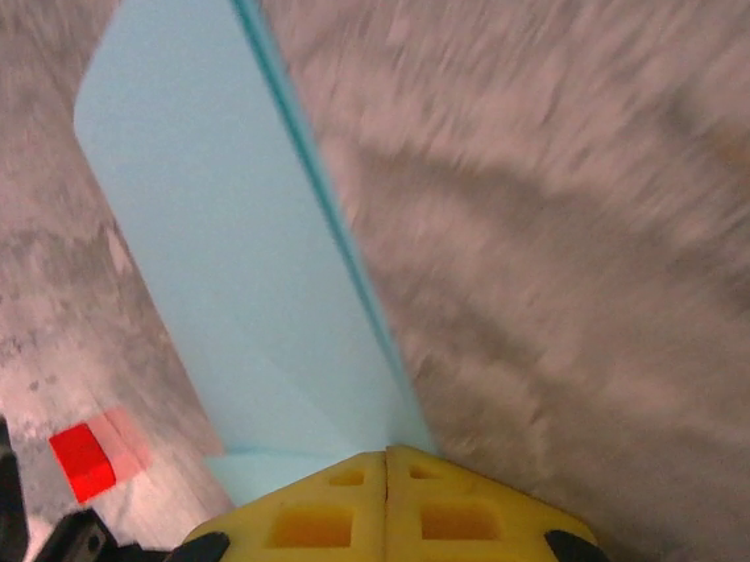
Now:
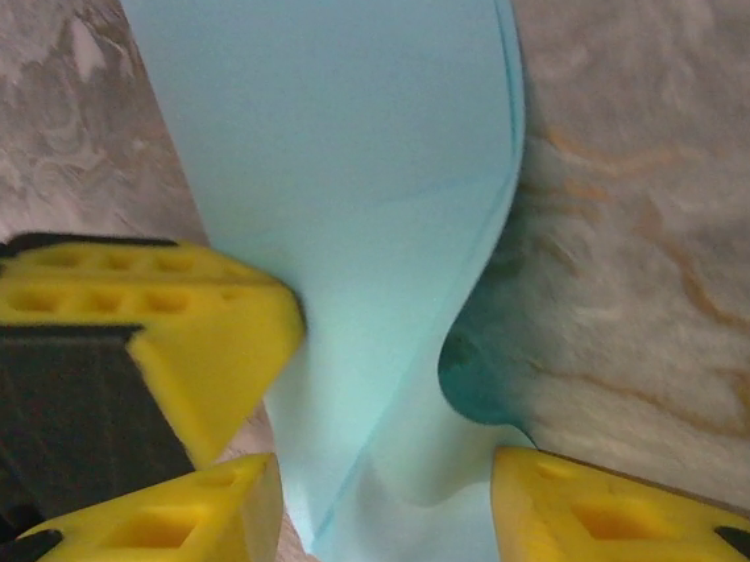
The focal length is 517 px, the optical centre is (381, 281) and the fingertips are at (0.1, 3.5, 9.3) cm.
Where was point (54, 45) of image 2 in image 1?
[94, 237]
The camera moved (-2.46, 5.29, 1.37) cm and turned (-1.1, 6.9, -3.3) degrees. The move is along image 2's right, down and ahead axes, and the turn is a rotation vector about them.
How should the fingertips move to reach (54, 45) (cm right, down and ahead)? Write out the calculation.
In image 1: (94, 237)
Lens distortion: small
Without the rotation = (94, 237) rotated by (1.1, -6.9, 3.3) degrees = (9, 203)
Disparity in y = 203 - 45 = 158 px
Pixels from centre = 203 - 281 = -78 px
Depth = (focal length × move down - pixels from centre × move ahead) / disparity = (517 × 5.29 - (-78) × 1.37) / 158 = (2734.93 - (-106.86)) / 158 = 2841.79 / 158 = 18.0 cm
Right of the camera = (x - centre x) × depth / focal length = (54 - 381) × 18.0 / 517 = -11.4 cm
Down from the camera = (y - centre y) × depth / focal length = (45 - 281) × 18.0 / 517 = -8.2 cm
Offset = (right, down, depth) - fingertips = (-11.4, -8.2, 18.0) - (0.1, 3.5, 9.3) = (-11.5, -11.7, 8.7) cm
Would the fingertips close on that exact spot? no
